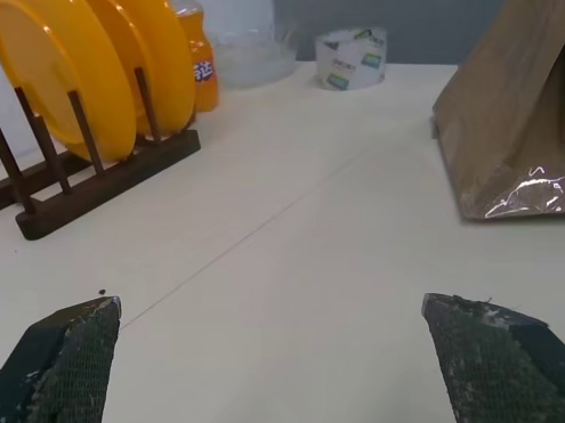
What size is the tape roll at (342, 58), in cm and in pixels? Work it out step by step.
Physical size ≈ 8.6 cm
Endpoints: (316, 58), (386, 58)
Size in pixels = 386 − 316 = 70 px
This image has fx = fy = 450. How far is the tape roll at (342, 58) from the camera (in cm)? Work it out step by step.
Depth = focal length × physical size ÷ size in pixels = 450 × 8.6 ÷ 70 = 55.3 cm
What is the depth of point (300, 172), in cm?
39.7
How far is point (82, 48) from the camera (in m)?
0.333
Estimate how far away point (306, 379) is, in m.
0.208
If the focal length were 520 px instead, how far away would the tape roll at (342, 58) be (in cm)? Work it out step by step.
Depth = focal length × physical size ÷ size in pixels = 520 × 8.6 ÷ 70 = 63.9 cm
